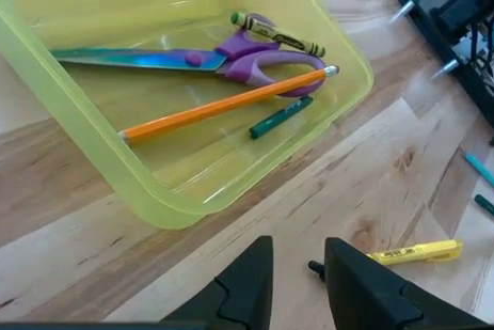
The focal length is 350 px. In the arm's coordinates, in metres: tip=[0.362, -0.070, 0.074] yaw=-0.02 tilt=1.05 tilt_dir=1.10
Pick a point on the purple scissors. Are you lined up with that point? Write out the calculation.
Purple scissors: pixel (238, 58)
Spot straight below the gripper: (199, 303)
Error right in the image ≈ 0.002 m
Error up in the image ≈ 0.160 m
Image right, in the arm's axes = (cos(yaw), sin(yaw)) = (cos(-0.02), sin(-0.02)) = (1.000, -0.020)
Image up, in the arm's axes = (-sin(yaw), cos(yaw)) = (0.020, 1.000)
Move = error right * image right + error up * image up = 0.002 * (1.000, -0.020) + 0.160 * (0.020, 1.000) = (0.005, 0.160) m
Goal = tip + move = (0.362, -0.070) + (0.005, 0.160) = (0.367, 0.090) m
Length of the move = sqrt(0.005^2 + 0.160^2) = 0.160 m
Lined up (within 0.02 m)? 0.160 >= 0.02, so no
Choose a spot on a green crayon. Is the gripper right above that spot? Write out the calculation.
Green crayon: pixel (277, 118)
Spot straight below the gripper: (199, 303)
Error right in the image ≈ 0.037 m
Error up in the image ≈ 0.128 m
Image right, in the arm's axes = (cos(yaw), sin(yaw)) = (cos(-0.02), sin(-0.02)) = (1.000, -0.020)
Image up, in the arm's axes = (-sin(yaw), cos(yaw)) = (0.020, 1.000)
Move = error right * image right + error up * image up = 0.037 * (1.000, -0.020) + 0.128 * (0.020, 1.000) = (0.040, 0.127) m
Goal = tip + move = (0.362, -0.070) + (0.040, 0.127) = (0.402, 0.057) m
Length of the move = sqrt(0.040^2 + 0.127^2) = 0.133 m
Lined up (within 0.02 m)? 0.133 >= 0.02, so no
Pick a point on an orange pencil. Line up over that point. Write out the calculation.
Orange pencil: pixel (136, 134)
Spot straight below the gripper: (199, 303)
Error right in the image ≈ -0.046 m
Error up in the image ≈ 0.072 m
Image right, in the arm's axes = (cos(yaw), sin(yaw)) = (cos(-0.02), sin(-0.02)) = (1.000, -0.020)
Image up, in the arm's axes = (-sin(yaw), cos(yaw)) = (0.020, 1.000)
Move = error right * image right + error up * image up = -0.046 * (1.000, -0.020) + 0.072 * (0.020, 1.000) = (-0.045, 0.073) m
Goal = tip + move = (0.362, -0.070) + (-0.045, 0.073) = (0.317, 0.003) m
Length of the move = sqrt((-0.045)^2 + 0.073^2) = 0.086 m
Lined up before the move (within 0.02 m)? 0.086 >= 0.02, so no
